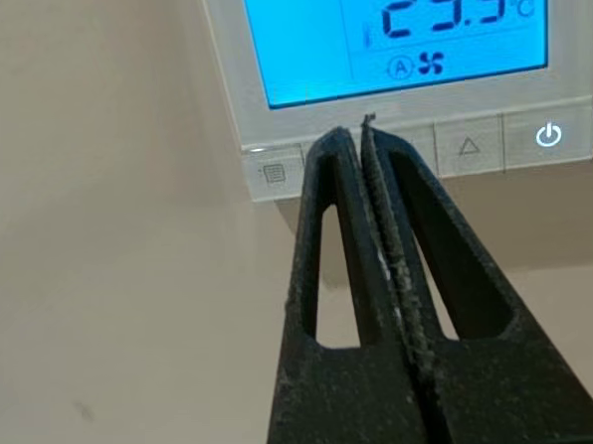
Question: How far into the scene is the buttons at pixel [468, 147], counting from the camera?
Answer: 5.8 inches.

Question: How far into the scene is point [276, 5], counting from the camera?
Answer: 5.3 inches.

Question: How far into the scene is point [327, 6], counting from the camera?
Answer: 5.3 inches.

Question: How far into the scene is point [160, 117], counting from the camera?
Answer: 6.5 inches.

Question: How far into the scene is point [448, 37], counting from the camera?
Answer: 5.4 inches.

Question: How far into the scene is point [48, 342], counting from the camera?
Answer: 8.1 inches.

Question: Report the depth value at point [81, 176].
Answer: Looks like 6.9 inches.

